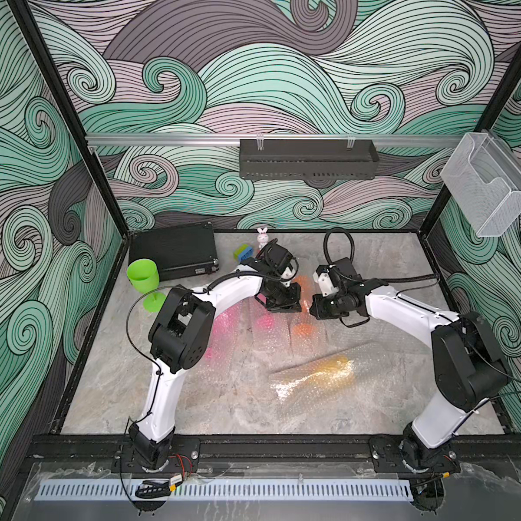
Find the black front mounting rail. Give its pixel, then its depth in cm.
(473, 448), 76.2 cm
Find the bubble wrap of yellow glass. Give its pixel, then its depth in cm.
(363, 377), 80.3 cm
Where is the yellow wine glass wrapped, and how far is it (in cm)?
(338, 371), 79.5 cm
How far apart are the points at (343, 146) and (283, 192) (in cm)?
26.6
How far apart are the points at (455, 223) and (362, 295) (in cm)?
66.5
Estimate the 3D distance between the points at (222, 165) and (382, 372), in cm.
79.9
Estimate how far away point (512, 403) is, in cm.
84.8
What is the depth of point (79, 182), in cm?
98.0
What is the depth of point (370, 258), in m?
1.154
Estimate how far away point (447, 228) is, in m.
1.140
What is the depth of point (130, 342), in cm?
52.8
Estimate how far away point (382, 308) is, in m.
0.624
